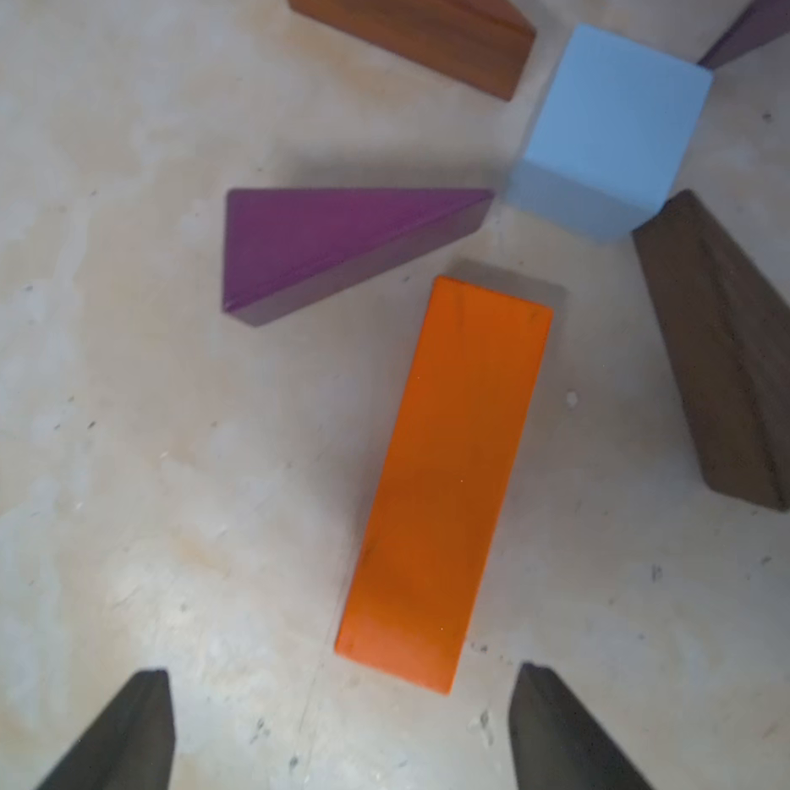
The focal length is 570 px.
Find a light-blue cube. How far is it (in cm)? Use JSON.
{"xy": [614, 127], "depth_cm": 12.0}
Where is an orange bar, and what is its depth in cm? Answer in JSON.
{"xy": [473, 374], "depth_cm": 13.4}
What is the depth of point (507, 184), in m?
0.14
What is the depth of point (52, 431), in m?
0.16
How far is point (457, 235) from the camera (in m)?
0.15
